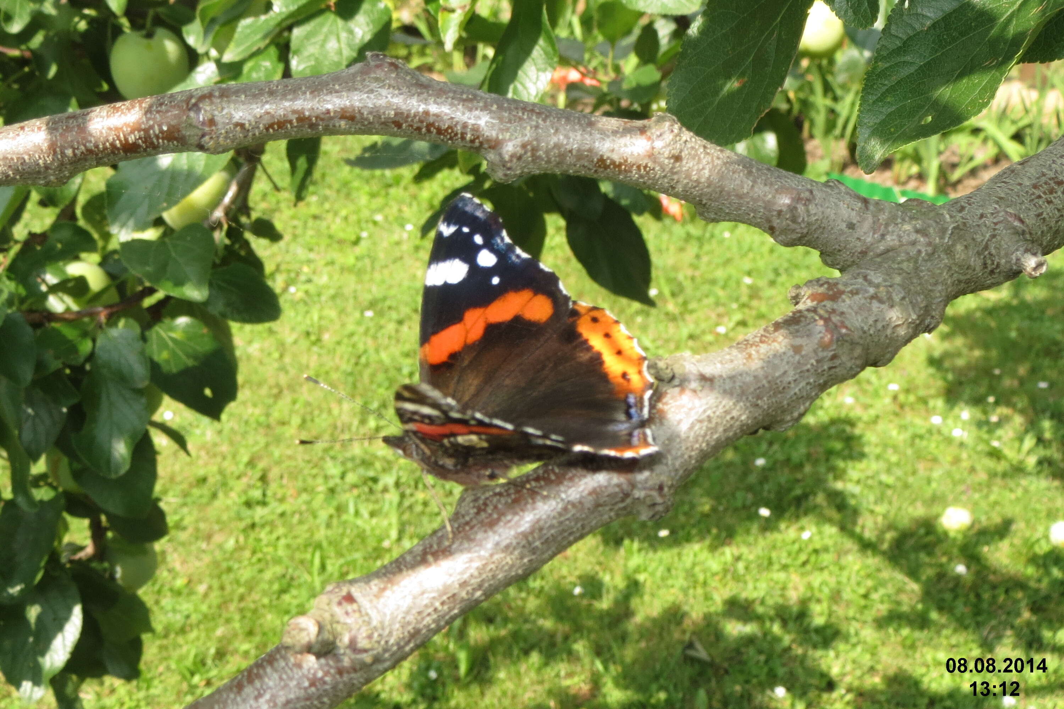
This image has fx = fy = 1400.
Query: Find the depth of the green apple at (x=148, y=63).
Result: Maybe 849 mm.
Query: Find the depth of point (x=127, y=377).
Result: Maybe 802 mm.
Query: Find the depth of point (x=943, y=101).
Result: Maybe 586 mm.
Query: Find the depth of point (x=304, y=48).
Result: Maybe 761 mm.
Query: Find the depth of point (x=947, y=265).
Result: Maybe 634 mm.
